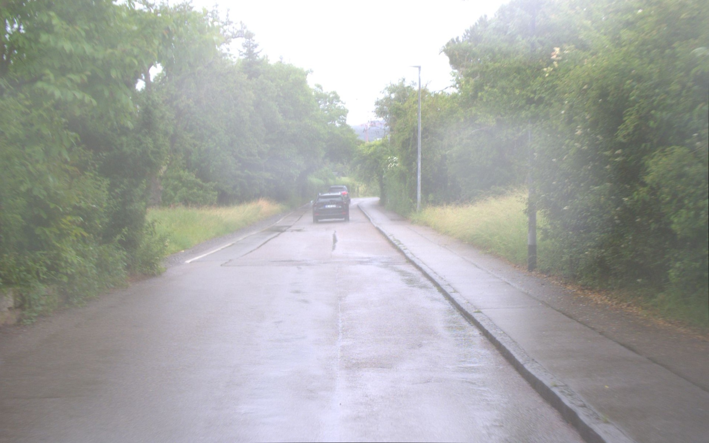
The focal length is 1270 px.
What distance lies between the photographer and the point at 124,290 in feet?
61.8

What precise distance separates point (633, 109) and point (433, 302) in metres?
4.68

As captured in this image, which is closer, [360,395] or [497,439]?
[497,439]

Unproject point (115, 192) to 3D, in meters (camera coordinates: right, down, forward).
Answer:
(-3.44, -0.35, 18.39)

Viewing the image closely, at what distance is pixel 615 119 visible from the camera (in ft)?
46.6

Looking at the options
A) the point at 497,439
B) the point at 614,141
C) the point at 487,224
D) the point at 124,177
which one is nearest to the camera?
the point at 497,439

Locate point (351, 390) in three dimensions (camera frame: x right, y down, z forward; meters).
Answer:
(0.00, 1.34, 9.83)

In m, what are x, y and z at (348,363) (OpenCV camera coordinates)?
(-0.04, 1.29, 11.25)

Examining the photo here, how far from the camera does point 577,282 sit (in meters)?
18.2

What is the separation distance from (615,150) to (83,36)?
20.5ft

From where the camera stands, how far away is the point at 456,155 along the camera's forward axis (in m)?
58.1

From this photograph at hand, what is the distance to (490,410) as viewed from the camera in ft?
29.9

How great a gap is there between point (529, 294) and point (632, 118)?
12.9 ft

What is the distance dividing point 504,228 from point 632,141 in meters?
12.6

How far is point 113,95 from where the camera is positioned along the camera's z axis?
15474 mm

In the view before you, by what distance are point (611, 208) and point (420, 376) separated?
5.02 metres

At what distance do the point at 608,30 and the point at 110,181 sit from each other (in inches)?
337

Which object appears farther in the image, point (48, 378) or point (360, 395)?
point (48, 378)

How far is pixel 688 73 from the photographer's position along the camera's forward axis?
1130cm

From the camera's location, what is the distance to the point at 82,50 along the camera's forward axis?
14698mm

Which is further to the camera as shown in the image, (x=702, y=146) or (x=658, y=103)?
(x=658, y=103)

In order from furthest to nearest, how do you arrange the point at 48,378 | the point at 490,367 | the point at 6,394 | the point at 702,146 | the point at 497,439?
the point at 702,146, the point at 490,367, the point at 48,378, the point at 6,394, the point at 497,439

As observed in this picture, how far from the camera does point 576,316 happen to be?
13.7 m
